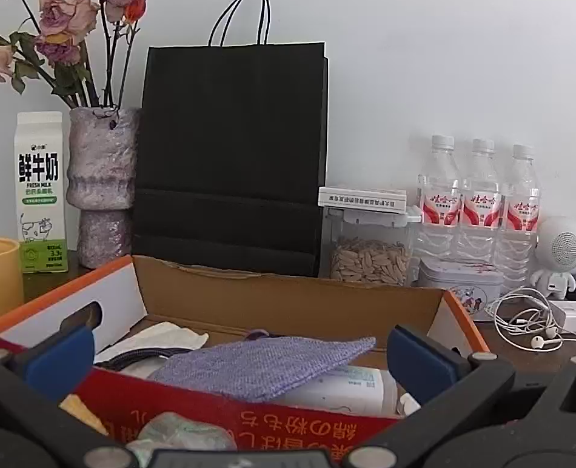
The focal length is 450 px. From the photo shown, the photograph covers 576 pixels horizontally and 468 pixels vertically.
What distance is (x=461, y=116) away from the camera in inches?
24.43

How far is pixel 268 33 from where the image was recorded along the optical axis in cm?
64.2

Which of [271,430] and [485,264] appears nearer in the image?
[271,430]

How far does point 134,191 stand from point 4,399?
58.4 cm

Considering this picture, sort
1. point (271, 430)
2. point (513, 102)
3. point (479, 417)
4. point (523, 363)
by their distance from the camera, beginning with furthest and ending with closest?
point (513, 102) → point (523, 363) → point (271, 430) → point (479, 417)

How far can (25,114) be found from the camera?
0.561 meters

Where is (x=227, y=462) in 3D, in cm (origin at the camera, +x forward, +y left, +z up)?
(5.5, 0.8, -3.1)

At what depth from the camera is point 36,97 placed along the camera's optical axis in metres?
0.717

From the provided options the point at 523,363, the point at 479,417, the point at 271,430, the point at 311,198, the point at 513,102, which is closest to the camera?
the point at 479,417

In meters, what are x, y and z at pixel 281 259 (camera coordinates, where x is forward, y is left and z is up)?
(0.579, 0.009, -0.033)

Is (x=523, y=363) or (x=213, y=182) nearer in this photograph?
(x=523, y=363)

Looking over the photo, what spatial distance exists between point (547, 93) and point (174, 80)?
0.559 meters

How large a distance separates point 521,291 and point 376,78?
0.381m

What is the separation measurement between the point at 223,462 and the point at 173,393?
17.9 centimetres

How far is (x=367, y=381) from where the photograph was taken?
25.1cm

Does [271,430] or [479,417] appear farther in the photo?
[271,430]

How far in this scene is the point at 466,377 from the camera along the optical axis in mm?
81

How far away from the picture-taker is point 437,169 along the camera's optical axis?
615 millimetres

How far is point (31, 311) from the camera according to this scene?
29.2 cm

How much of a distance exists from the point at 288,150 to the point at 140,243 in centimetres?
24.5

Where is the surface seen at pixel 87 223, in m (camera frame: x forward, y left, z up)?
(0.626, 0.298, 0.014)

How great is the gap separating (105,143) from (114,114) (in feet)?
0.143

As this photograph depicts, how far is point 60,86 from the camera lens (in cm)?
57.8
